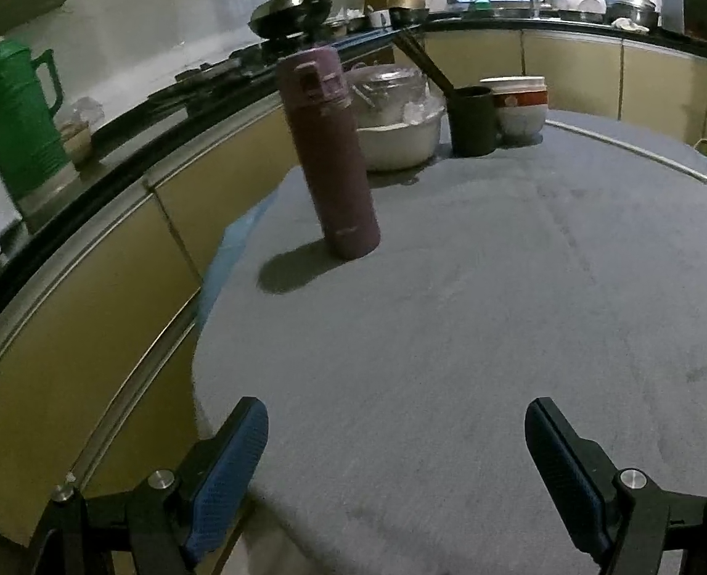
> At what distance from the camera does the dark cup located at column 471, row 121 appear? Tell me briefly.
Maybe 0.522 m.
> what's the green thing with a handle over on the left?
it looks like a green plastic jug or thermos sitting on the counter.
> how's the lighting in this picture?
it's rather dim, with muted colours and soft shadows on the table.
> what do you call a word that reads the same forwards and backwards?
a palindrome
> Of the spot at column 640, row 413 and the tall purple flask located at column 329, row 155, which has the smaller depth? Use a full sentence.
It looks like the spot at column 640, row 413 is nearer.
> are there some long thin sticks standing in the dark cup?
yes, there are
> Where along the depth axis is the white pot located at column 400, row 137, counting from the camera? Tell me briefly.
0.499 m from the camera.
> Please report the distance between the lens and the table located at column 518, row 309. Tell me briefly.
Maybe 0.305 m.
